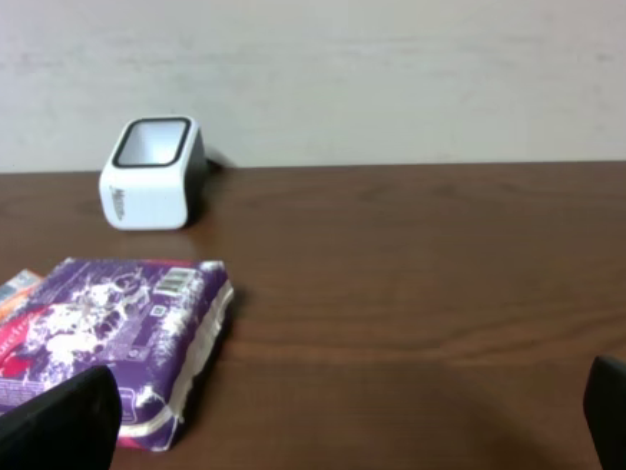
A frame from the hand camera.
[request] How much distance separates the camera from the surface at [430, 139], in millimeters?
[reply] The surface at [430, 139] sits about 574 mm away.
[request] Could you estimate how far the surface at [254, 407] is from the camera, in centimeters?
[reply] It's about 29.4 cm away.
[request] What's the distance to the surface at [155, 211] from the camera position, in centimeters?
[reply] The camera is 48.0 cm from the surface at [155, 211].
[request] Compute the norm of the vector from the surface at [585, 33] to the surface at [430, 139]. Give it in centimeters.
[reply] The distance is about 20.2 cm.
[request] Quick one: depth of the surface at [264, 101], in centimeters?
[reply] Roughly 57.0 cm.
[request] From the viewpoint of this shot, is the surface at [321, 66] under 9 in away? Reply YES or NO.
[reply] NO
